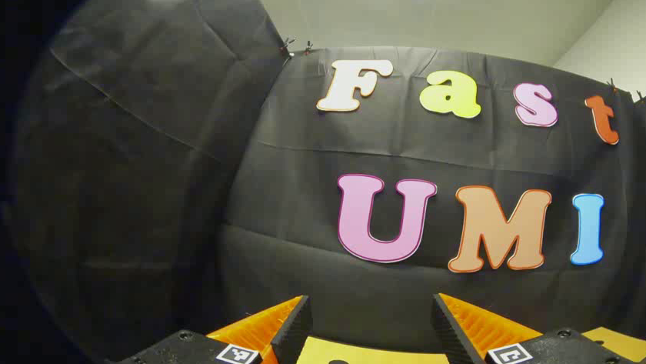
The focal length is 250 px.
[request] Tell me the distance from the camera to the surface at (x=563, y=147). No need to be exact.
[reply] 530 mm
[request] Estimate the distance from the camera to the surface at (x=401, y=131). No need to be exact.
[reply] 758 mm
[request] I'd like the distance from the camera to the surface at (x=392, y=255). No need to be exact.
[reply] 640 mm
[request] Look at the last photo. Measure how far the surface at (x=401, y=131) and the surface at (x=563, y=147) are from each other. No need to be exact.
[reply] 610 mm
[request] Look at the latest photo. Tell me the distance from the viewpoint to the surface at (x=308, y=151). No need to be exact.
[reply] 849 mm
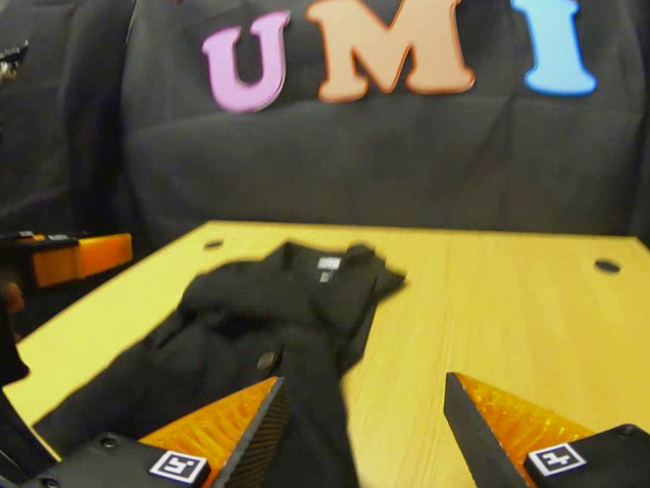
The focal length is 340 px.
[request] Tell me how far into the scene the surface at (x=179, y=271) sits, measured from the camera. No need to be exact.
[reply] 612 mm
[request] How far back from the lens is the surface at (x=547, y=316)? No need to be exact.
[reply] 359 mm
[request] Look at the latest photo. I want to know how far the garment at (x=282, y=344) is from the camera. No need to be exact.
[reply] 345 mm
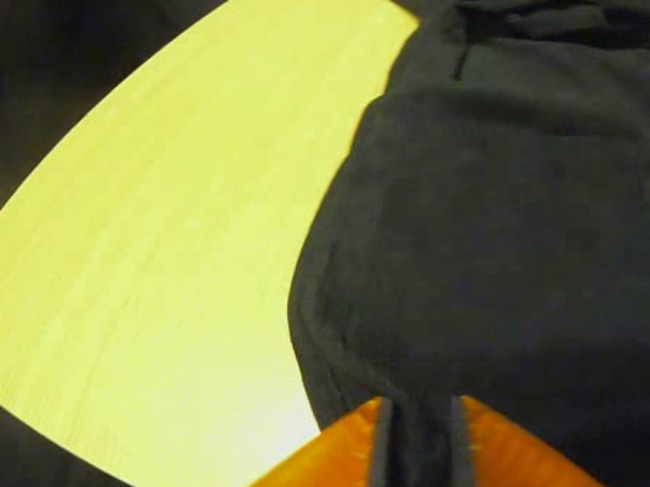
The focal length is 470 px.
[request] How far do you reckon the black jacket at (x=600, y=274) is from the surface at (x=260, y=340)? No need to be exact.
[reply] 132 mm
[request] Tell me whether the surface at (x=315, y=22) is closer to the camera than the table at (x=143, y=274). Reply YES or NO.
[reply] NO
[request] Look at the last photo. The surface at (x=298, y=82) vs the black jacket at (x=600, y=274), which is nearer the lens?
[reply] The black jacket at (x=600, y=274)
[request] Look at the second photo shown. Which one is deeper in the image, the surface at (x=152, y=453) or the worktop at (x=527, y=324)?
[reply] The worktop at (x=527, y=324)
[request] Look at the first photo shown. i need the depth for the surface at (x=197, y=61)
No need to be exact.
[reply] 577 mm
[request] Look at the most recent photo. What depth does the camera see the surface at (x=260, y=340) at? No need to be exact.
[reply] 175 mm
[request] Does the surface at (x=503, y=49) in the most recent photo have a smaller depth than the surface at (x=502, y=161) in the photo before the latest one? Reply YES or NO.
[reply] YES
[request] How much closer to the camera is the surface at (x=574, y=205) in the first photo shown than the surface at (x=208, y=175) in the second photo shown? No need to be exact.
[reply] 441 mm
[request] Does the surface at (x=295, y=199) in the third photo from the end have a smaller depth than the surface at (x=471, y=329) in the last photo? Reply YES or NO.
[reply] NO
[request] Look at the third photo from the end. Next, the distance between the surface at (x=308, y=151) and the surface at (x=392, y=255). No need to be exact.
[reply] 479 mm
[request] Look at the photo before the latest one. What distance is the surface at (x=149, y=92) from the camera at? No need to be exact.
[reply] 848 mm
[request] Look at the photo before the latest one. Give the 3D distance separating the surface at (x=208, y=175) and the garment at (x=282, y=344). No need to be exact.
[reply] 716 mm
